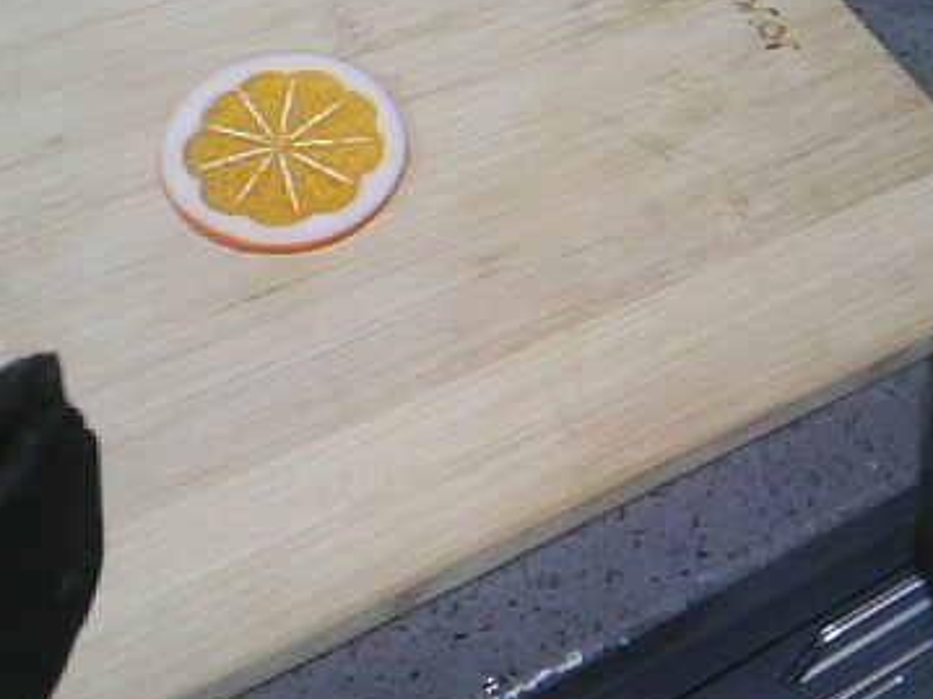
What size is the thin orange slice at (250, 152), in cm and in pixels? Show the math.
Actual size ≈ 5.7 cm
Edges: (162, 152), (406, 152)
Size in pixels = 406 - 162 = 244 px
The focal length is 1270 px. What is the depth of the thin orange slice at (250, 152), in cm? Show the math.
Depth = focal length * actual size / size in pixels = 1270 * 5.7 / 244 = 29.7 cm
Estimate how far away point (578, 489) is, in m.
0.263
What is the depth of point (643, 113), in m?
0.322
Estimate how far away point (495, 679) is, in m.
0.247
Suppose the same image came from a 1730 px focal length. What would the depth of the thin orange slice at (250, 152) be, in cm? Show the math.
Depth = focal length * actual size / size in pixels = 1730 * 5.7 / 244 = 40.4 cm
